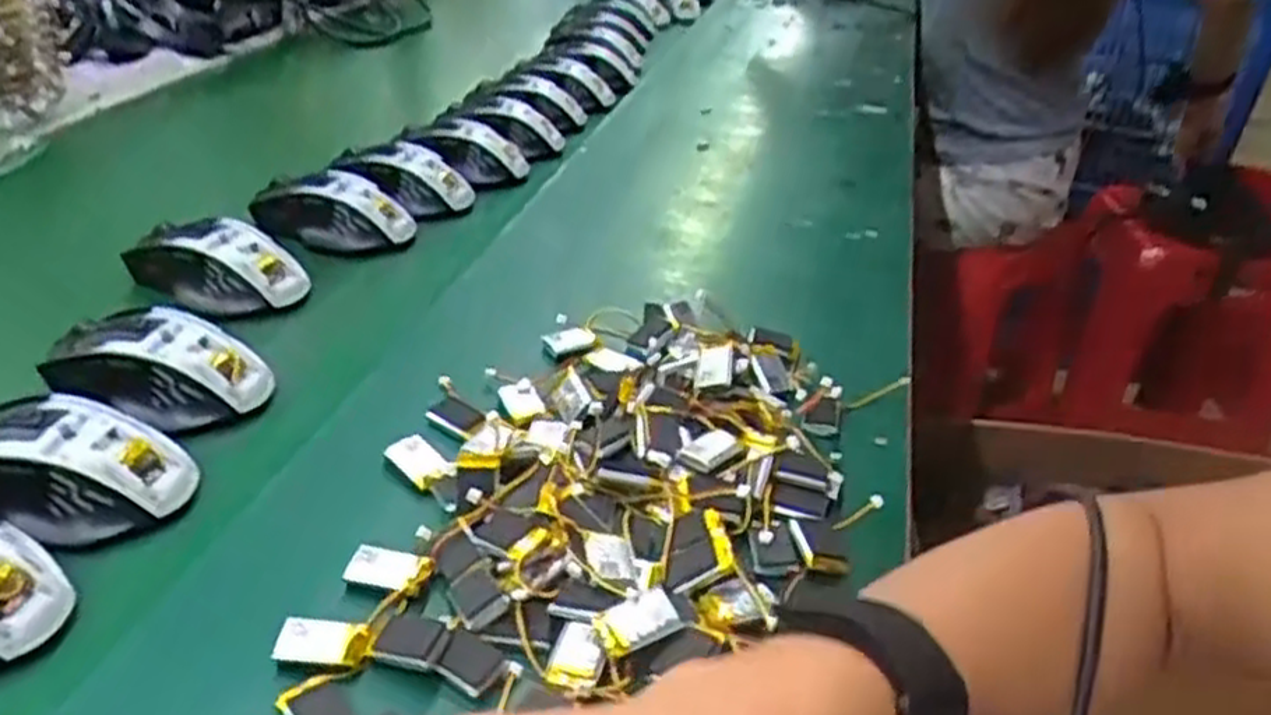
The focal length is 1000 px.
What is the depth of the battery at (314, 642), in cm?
38.6
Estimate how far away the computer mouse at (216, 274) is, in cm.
62.6
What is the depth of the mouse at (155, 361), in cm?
52.1
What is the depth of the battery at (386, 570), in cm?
42.2
